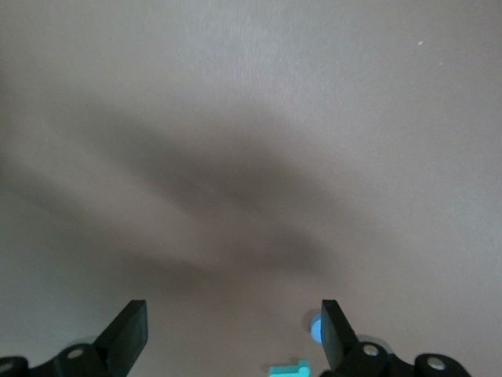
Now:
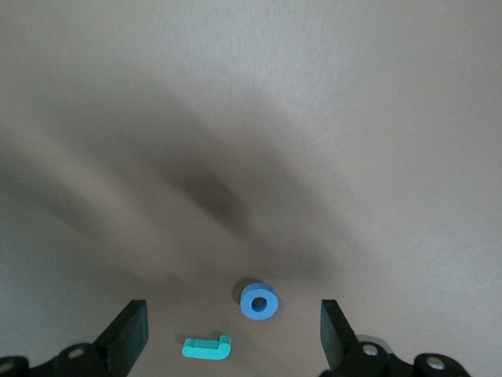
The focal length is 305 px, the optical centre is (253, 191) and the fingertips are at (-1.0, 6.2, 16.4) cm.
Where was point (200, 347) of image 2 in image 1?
[283, 373]
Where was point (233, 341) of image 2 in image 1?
[310, 364]
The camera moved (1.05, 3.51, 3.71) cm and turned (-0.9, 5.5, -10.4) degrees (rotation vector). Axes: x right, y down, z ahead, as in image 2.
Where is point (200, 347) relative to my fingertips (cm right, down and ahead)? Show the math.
Same point in image 1: (283, 373)
Lens distortion: small
With the camera's turn undone = (283, 373) rotated by (0.9, -5.5, 10.4) degrees = (221, 366)
Parallax in x = 221 - 200 = 21 px
Pixels from centre = 221 - 253 = -32 px
Depth = (focal length * move right - pixels from centre * move ahead) / parallax = (305 * 1.05 - (-32) * 3.71) / 21 = (320.25 - (-118.72)) / 21 = 438.97 / 21 = 20.9 cm
Right of the camera = (x - centre x) * depth / focal length = (200 - 253) * 20.9 / 305 = -3.6 cm
Down from the camera = (y - centre y) * depth / focal length = (347 - 191) * 20.9 / 305 = 10.7 cm
Offset = (right, down, depth) - fingertips = (-3.6, 10.7, 20.9) - (-1.0, 6.2, 16.4) = (-2.6, 4.5, 4.5) cm
If I closed now, would that point be between the fingertips? no
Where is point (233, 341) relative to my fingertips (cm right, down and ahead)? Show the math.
Same point in image 1: (310, 364)
Lens distortion: small
With the camera's turn undone = (310, 364) rotated by (0.9, -5.5, 10.4) degrees = (249, 361)
Parallax in y = 361 - 341 = 20 px
Pixels from centre = 361 - 191 = 170 px
Depth = (focal length * move down - pixels from centre * move ahead) / parallax = (305 * 3.51 - 170 * 3.71) / 20 = (1070.55 - 630.7) / 20 = 439.85 / 20 = 22.0 cm
Right of the camera = (x - centre x) * depth / focal length = (233 - 253) * 22.0 / 305 = -1.4 cm
Down from the camera = (y - centre y) * depth / focal length = (341 - 191) * 22.0 / 305 = 10.8 cm
Offset = (right, down, depth) - fingertips = (-1.4, 10.8, 22.0) - (-1.0, 6.2, 16.4) = (-0.4, 4.6, 5.6) cm
If I closed now, would that point be between the fingertips? no
